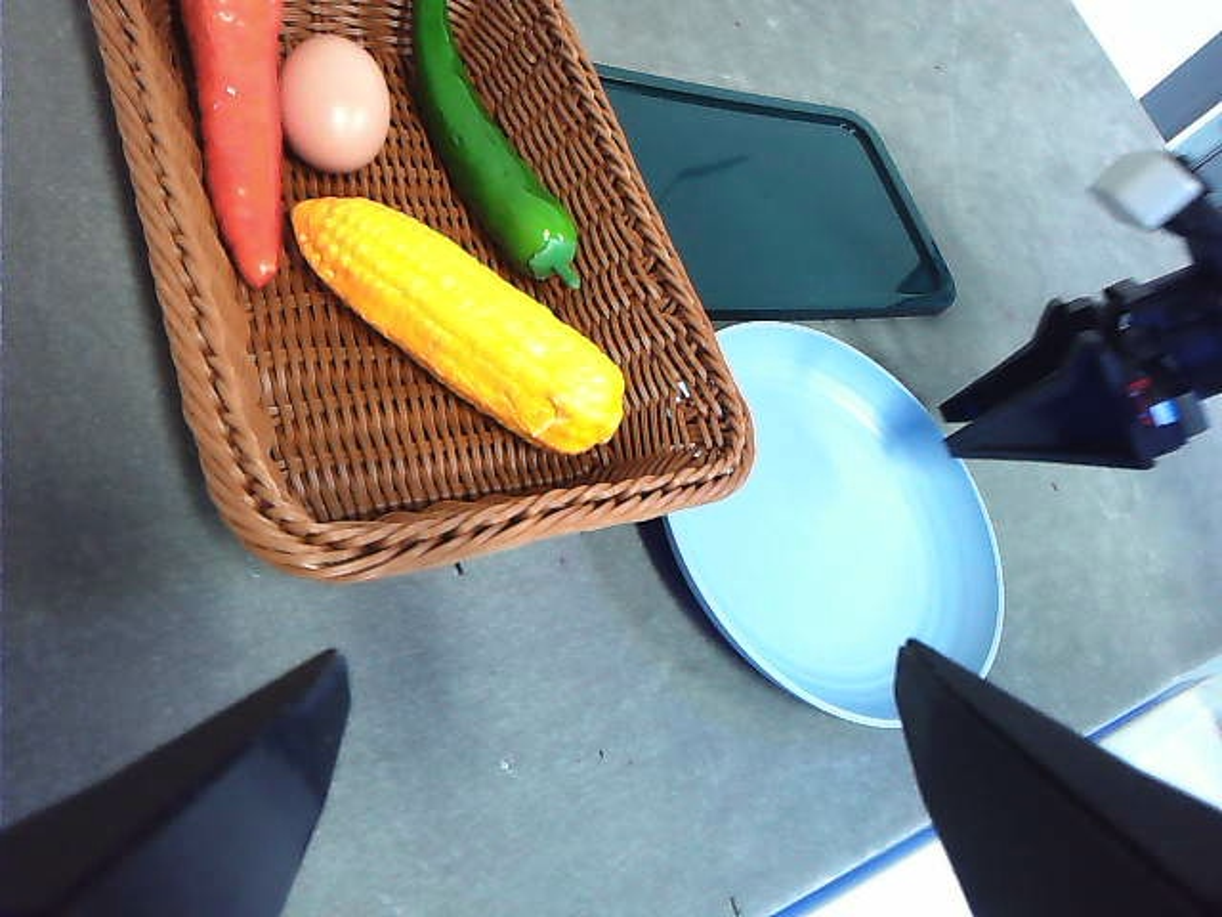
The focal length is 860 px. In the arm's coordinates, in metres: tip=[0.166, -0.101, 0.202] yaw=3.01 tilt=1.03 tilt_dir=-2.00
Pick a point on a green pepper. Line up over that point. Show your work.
Green pepper: pixel (487, 163)
Going straight down, the gripper lands at: (354, 876)
Gap right in the image ≈ -0.001 m
Gap up in the image ≈ 0.272 m
Image right, in the arm's axes = (cos(yaw), sin(yaw)) = (cos(3.01), sin(3.01)) = (-0.991, 0.131)
Image up, in the arm's axes = (-sin(yaw), cos(yaw)) = (-0.131, -0.991)
Move = gap right × image right + gap up × image up = -0.001 × (-0.991, 0.131) + 0.272 × (-0.131, -0.991) = (-0.035, -0.270) m
New position = tip + move = (0.166, -0.101) + (-0.035, -0.270) = (0.131, -0.371) m
Length of the move = √((-0.035)² + (-0.270)²) = 0.272 m
Lined up before moving (within 0.02 m)? 0.272 ≥ 0.02, so no
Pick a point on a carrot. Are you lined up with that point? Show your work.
Carrot: pixel (241, 115)
Going straight down, the gripper lands at: (354, 876)
Gap right in the image ≈ -0.093 m
Gap up in the image ≈ 0.235 m
Image right, in the arm's axes = (cos(yaw), sin(yaw)) = (cos(3.01), sin(3.01)) = (-0.991, 0.131)
Image up, in the arm's axes = (-sin(yaw), cos(yaw)) = (-0.131, -0.991)
Move = gap right × image right + gap up × image up = -0.093 × (-0.991, 0.131) + 0.235 × (-0.131, -0.991) = (0.061, -0.245) m
New position = tip + move = (0.166, -0.101) + (0.061, -0.245) = (0.227, -0.346) m
Length of the move = √(0.061² + (-0.245)²) = 0.252 m
Lined up (within 0.02 m)? 0.252 ≥ 0.02, so no
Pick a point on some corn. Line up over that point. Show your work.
Corn: pixel (461, 323)
Going straight down, the gripper lands at: (354, 876)
Gap right in the image ≈ -0.005 m, after correcting for the viewing angle (in raw pixels, the point is right of the landing spot)
Gap up in the image ≈ 0.168 m
Image right, in the arm's axes = (cos(yaw), sin(yaw)) = (cos(3.01), sin(3.01)) = (-0.991, 0.131)
Image up, in the arm's axes = (-sin(yaw), cos(yaw)) = (-0.131, -0.991)
Move = gap right × image right + gap up × image up = -0.005 × (-0.991, 0.131) + 0.168 × (-0.131, -0.991) = (-0.017, -0.167) m
New position = tip + move = (0.166, -0.101) + (-0.017, -0.167) = (0.149, -0.268) m
Length of the move = √((-0.017)² + (-0.167)²) = 0.168 m
Lined up before moving (within 0.02 m)? 0.168 ≥ 0.02, so no
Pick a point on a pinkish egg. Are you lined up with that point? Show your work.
Pinkish egg: pixel (335, 104)
Going straight down, the gripper lands at: (354, 876)
Gap right in the image ≈ -0.064 m
Gap up in the image ≈ 0.256 m
Image right, in the arm's axes = (cos(yaw), sin(yaw)) = (cos(3.01), sin(3.01)) = (-0.991, 0.131)
Image up, in the arm's axes = (-sin(yaw), cos(yaw)) = (-0.131, -0.991)
Move = gap right × image right + gap up × image up = -0.064 × (-0.991, 0.131) + 0.256 × (-0.131, -0.991) = (0.030, -0.262) m
New position = tip + move = (0.166, -0.101) + (0.030, -0.262) = (0.196, -0.363) m
Length of the move = √(0.030² + (-0.262)²) = 0.264 m
Lined up (within 0.02 m)? 0.264 ≥ 0.02, so no
